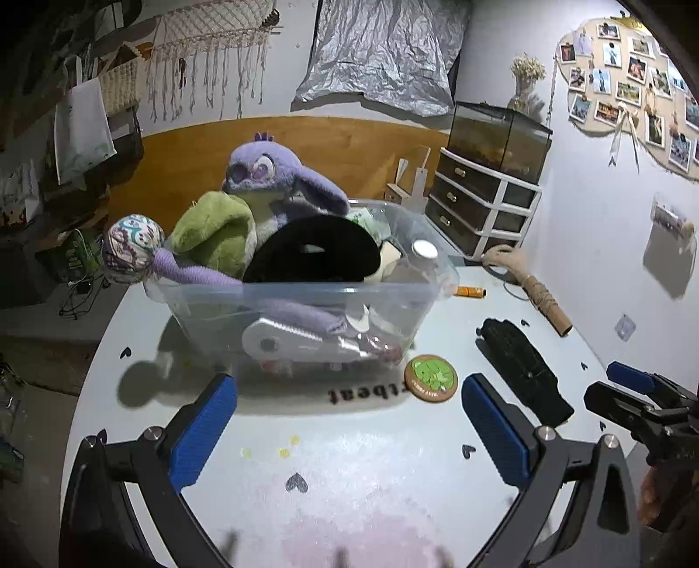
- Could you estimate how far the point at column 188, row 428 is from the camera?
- 6.9 cm
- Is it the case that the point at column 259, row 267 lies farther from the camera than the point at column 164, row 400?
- No
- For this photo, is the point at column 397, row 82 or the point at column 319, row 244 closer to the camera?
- The point at column 319, row 244
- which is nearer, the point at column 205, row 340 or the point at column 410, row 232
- The point at column 205, row 340
